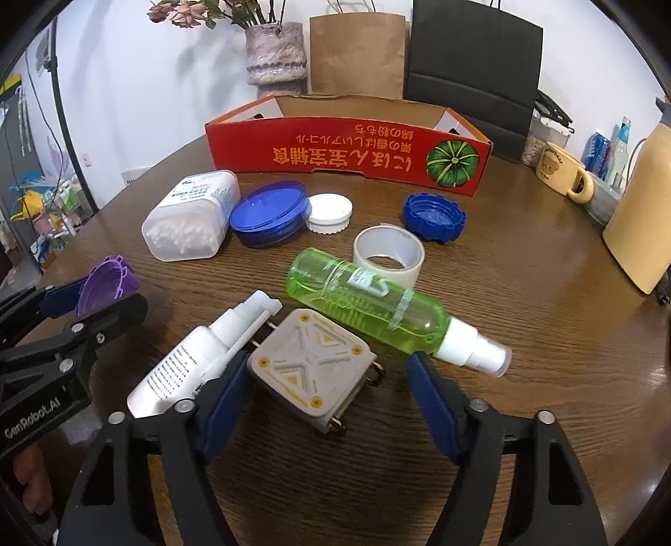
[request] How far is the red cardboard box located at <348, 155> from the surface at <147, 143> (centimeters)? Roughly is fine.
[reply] ~93 centimeters
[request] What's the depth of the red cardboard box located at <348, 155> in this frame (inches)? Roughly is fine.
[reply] Roughly 10 inches from the viewpoint.
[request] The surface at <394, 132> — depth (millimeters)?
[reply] The surface at <394, 132> sits about 217 millimeters away.
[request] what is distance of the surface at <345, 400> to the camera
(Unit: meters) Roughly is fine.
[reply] The camera is 0.09 meters from the surface at <345, 400>.
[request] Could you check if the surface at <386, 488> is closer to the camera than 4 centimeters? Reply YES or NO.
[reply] NO
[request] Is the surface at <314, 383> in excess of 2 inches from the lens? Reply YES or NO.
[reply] YES
